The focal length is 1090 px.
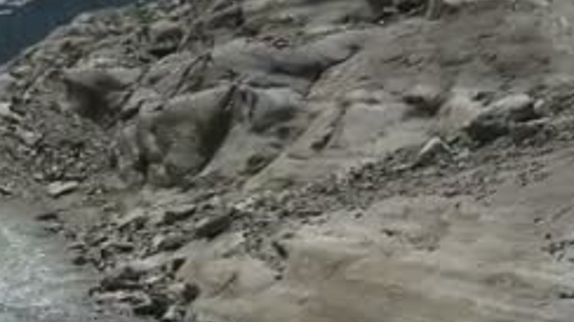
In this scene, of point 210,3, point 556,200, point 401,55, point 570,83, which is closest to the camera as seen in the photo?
point 556,200

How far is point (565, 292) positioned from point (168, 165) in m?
28.1

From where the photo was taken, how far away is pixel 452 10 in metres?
46.6

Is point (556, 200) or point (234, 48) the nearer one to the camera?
point (556, 200)

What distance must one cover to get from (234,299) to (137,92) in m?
31.3

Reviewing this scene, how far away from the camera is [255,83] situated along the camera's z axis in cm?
4897

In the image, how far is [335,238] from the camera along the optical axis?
31102mm

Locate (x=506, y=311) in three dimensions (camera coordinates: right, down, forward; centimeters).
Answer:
(486, 333, 2418)

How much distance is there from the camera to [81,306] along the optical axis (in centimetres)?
3271

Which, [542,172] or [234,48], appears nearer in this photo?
[542,172]

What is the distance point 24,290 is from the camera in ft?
116

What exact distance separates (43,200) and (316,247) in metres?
26.7

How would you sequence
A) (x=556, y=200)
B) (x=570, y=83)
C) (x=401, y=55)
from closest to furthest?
(x=556, y=200) → (x=570, y=83) → (x=401, y=55)

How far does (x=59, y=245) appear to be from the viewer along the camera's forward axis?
43200mm

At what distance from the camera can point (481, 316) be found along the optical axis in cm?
2450

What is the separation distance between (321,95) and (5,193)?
19.0 m

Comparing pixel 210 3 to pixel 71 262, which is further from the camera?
pixel 210 3

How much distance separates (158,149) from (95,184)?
5636 mm

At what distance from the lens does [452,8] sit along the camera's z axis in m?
46.7

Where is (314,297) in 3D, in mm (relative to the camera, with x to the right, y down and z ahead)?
(710, 3584, 28760)

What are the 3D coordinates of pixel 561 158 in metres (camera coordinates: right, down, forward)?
(7.85, -0.07, 31.22)

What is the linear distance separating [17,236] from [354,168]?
15513 mm

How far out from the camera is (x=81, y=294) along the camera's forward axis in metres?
34.3
